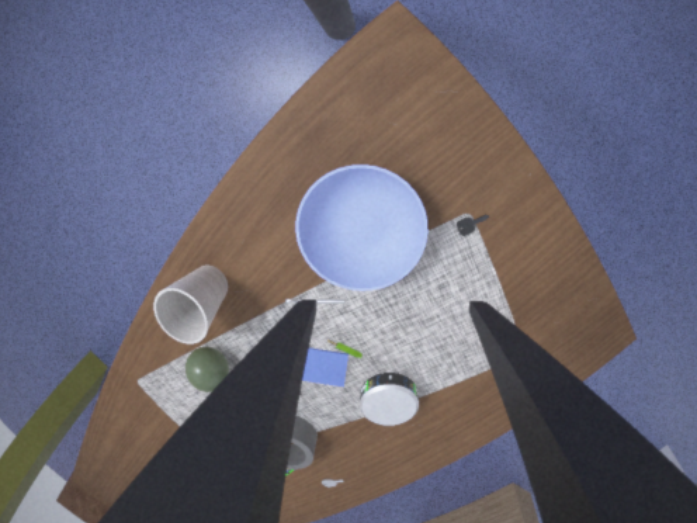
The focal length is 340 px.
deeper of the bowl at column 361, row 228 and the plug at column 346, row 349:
plug
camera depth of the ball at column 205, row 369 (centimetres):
42.9
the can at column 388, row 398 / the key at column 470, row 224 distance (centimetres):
25.6
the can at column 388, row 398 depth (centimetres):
44.4
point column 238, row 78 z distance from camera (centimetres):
92.4
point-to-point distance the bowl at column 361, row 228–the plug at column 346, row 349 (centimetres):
16.7
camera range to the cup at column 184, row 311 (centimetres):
40.7
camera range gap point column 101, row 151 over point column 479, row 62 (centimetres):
20.5
